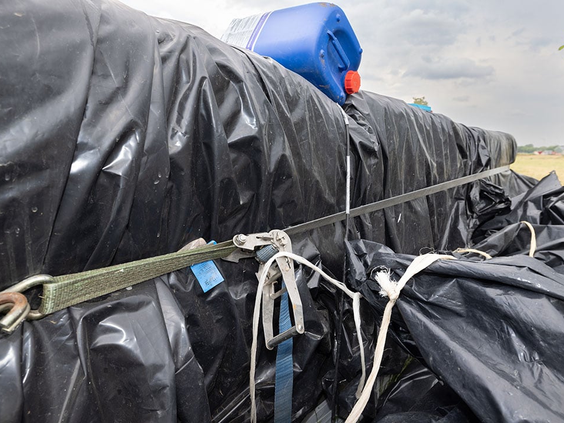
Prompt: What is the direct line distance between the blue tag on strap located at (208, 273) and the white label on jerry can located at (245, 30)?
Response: 1.060 m.

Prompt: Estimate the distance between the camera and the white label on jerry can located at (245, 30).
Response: 1.501 m.

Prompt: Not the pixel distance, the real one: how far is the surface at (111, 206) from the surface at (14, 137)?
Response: 0.161 m.

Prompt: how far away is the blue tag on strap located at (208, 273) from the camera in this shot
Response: 0.817 m.

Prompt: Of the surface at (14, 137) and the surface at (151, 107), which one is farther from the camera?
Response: The surface at (151, 107).

